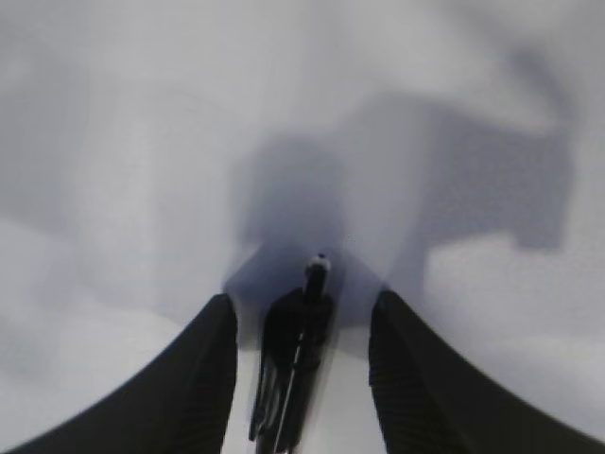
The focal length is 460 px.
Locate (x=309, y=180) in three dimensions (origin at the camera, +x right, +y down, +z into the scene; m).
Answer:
(0.001, -0.007, 0.110)

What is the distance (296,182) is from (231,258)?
0.03 metres

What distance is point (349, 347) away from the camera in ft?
0.41

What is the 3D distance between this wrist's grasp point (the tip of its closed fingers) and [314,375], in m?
0.02

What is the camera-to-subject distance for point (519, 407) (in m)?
0.07

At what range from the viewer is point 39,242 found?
0.395 feet

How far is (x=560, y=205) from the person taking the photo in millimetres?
108

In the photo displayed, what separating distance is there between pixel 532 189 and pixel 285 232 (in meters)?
0.06

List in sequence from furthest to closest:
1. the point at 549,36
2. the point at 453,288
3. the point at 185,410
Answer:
the point at 453,288
the point at 549,36
the point at 185,410

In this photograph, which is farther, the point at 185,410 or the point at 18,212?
the point at 18,212

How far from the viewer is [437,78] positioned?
0.329 feet

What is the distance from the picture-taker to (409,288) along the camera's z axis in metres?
0.12

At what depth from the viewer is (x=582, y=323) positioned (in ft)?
0.38

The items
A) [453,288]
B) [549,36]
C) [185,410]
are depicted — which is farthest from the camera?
[453,288]

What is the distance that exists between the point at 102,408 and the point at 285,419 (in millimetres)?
64

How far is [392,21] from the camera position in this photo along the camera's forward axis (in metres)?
0.10

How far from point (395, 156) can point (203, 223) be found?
49 millimetres

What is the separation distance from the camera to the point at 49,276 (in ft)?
0.41

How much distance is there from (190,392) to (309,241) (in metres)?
0.05

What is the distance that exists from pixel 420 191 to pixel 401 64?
1.14 inches

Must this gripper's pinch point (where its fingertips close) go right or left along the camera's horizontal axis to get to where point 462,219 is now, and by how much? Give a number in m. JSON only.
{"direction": "right", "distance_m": 0.039}

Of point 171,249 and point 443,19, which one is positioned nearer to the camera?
point 443,19

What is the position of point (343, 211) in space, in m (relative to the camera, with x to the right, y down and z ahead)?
(0.010, 0.001, 0.112)

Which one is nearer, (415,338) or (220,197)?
(415,338)

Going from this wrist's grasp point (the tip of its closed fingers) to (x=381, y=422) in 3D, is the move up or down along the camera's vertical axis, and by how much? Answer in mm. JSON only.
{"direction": "down", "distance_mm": 24}

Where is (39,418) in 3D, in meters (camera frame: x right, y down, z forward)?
(-0.080, 0.063, 0.141)

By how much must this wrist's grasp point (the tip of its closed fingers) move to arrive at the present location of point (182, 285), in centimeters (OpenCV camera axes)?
(-3.0, -0.5, 0.0)
